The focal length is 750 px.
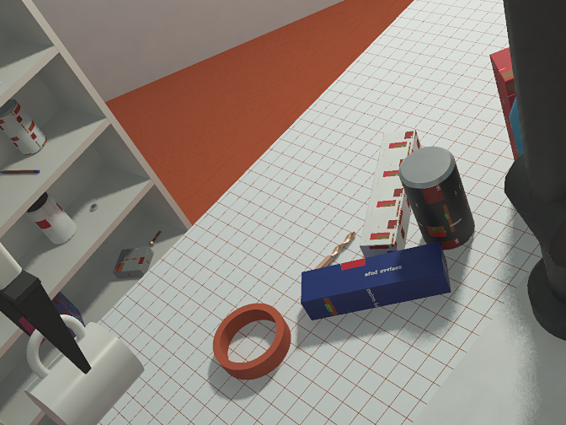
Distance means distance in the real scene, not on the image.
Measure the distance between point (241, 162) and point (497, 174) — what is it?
61.45 inches

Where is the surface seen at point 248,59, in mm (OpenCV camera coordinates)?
(-134, -588, 2876)

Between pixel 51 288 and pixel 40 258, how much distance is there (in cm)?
12.6

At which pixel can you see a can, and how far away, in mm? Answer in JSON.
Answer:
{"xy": [437, 196], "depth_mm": 846}

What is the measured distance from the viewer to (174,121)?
2785 millimetres

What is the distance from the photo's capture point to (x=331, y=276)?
2.981 feet

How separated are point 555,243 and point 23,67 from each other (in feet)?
4.064

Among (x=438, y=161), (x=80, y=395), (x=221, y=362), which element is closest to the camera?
(x=80, y=395)

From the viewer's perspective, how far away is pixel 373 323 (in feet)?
2.913

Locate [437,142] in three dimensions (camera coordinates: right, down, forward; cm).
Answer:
(21.8, -9.8, 104.9)

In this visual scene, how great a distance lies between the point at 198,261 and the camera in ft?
3.527

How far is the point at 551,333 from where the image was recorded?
785 mm

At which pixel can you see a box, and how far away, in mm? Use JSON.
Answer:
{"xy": [388, 197], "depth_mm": 963}

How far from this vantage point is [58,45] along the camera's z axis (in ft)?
5.175

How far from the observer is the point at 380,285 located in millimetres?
871

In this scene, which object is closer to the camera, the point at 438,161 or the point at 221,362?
the point at 438,161

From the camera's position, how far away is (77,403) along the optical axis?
0.658 m

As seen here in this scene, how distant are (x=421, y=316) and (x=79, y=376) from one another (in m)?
0.399
